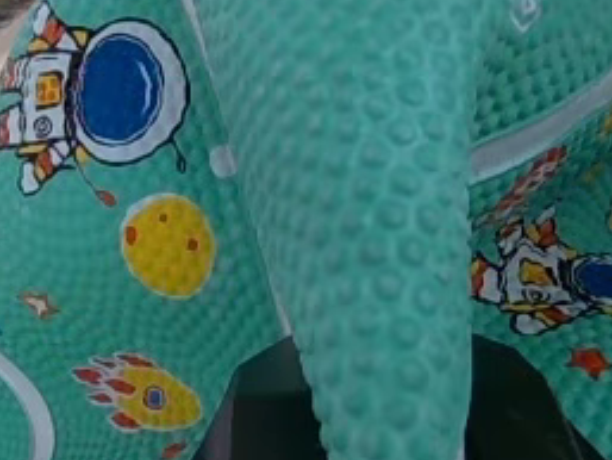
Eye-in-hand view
Measure how far the point at (48, 456) and the ball seen at (420, 146) are from each other. Use centimetres. Use a full sentence.
The distance from the point at (48, 456) to the ball seen at (420, 146) is 8.0 cm.
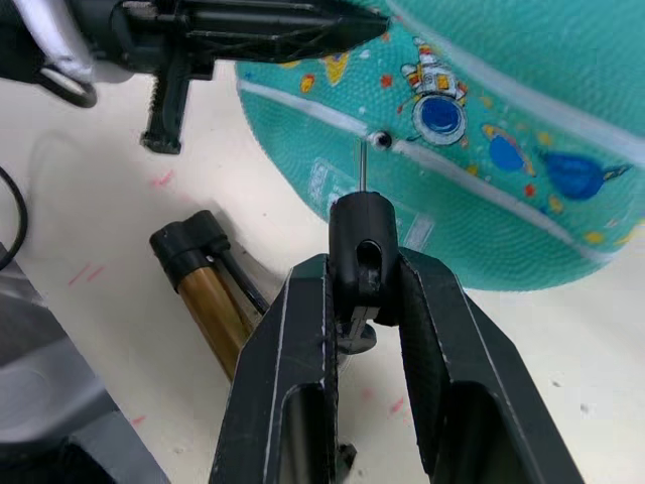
Measure how far the point at (166, 150) and the point at (54, 63) are from each other. Use centimetres. Use a full sentence.
The distance from the point at (166, 150) to the point at (54, 63) is 4.6 cm.
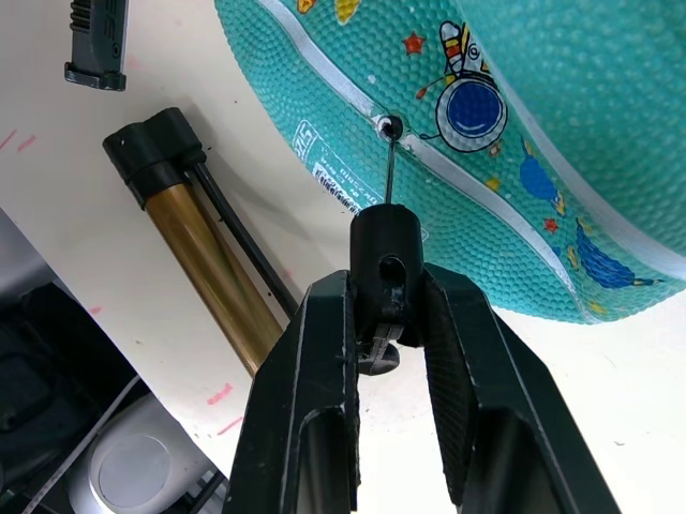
Measure how far the point at (443, 170) and the black fitting seen at (384, 257) are from each other. Use centimetres. Use a full sentence.
The distance from the point at (443, 170) to the black fitting seen at (384, 257) is 4.3 cm.
